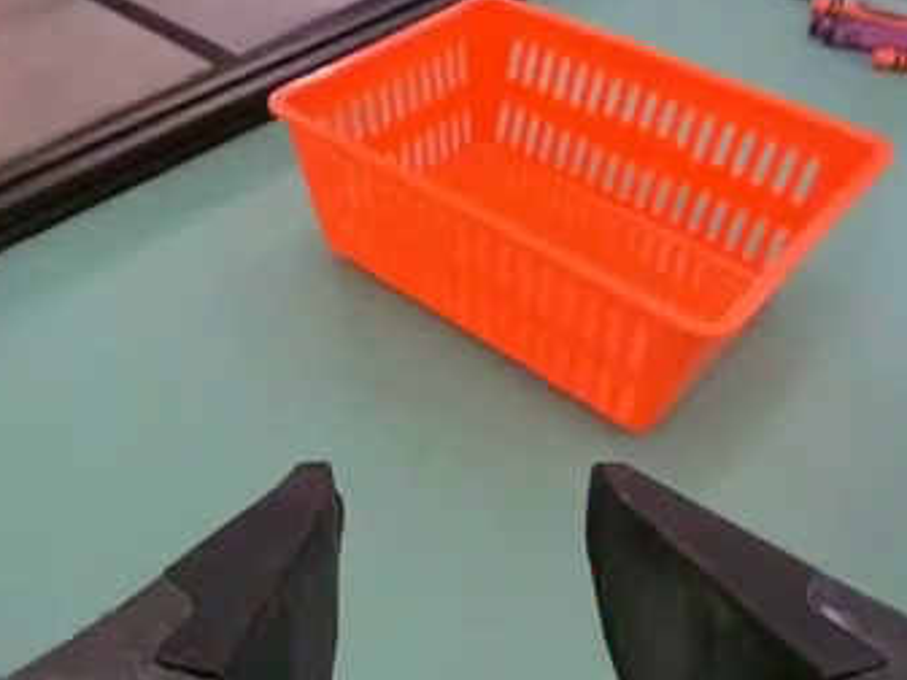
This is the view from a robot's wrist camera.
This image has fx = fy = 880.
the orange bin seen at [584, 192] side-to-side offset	2.5 inches right
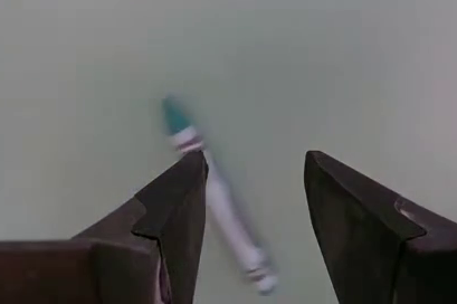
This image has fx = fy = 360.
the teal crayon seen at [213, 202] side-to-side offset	0.5 inches left
